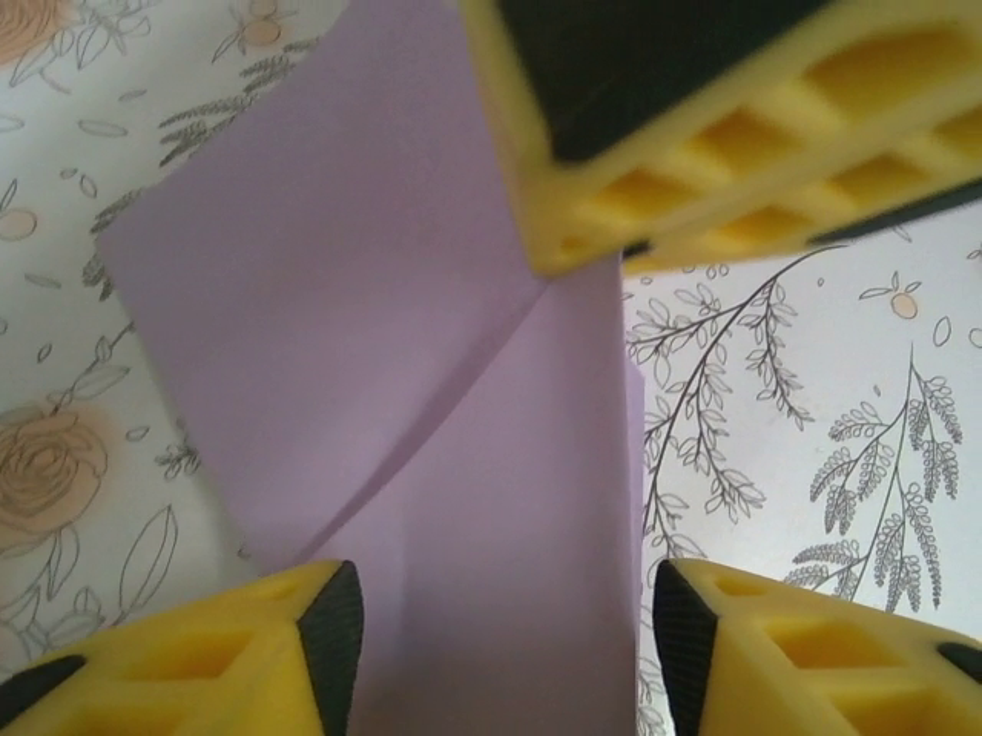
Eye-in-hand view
In the wrist camera view, aligning the jaws with the purple sheet at [404, 407] takes a move of 2 centimetres left and 1 centimetre up.
The fingertips would draw even with the purple sheet at [404, 407] after a forward move of 4 centimetres.
